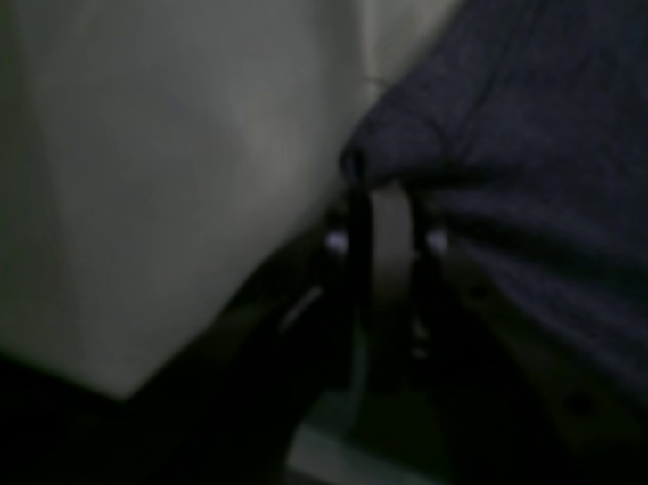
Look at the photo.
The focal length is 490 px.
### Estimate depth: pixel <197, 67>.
Looks like 21.5 cm.

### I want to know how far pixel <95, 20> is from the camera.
The camera is 21.3 cm from pixel <95, 20>.

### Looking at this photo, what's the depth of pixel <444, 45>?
That's 21.4 cm.

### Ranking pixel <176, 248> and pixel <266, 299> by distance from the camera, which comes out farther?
It's pixel <176, 248>.

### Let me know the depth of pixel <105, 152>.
Estimated at 21.1 cm.

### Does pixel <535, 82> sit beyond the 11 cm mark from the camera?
Yep.

